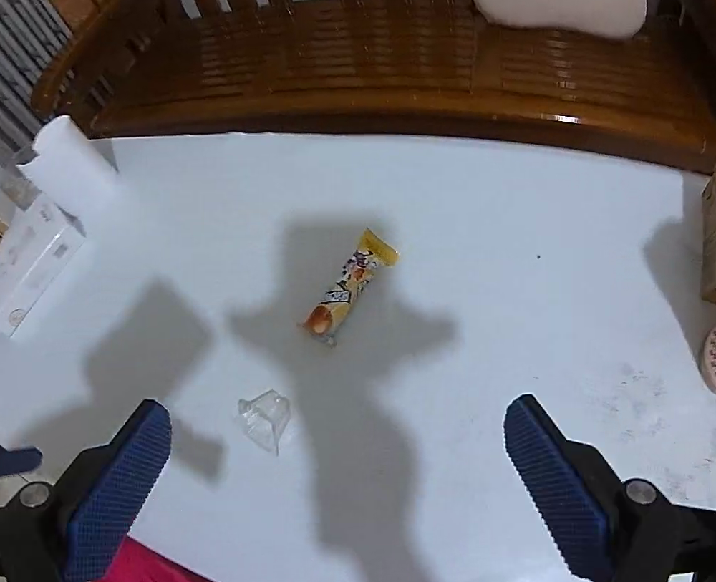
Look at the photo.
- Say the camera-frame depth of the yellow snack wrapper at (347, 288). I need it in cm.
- 38 cm.
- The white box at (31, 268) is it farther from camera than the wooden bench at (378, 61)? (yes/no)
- No.
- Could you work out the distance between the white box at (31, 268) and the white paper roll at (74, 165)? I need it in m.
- 0.15 m.
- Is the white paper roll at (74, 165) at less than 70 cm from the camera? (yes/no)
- Yes.
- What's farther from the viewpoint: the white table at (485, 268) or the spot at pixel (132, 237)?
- The spot at pixel (132, 237).
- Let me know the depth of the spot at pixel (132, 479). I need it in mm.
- 86 mm.
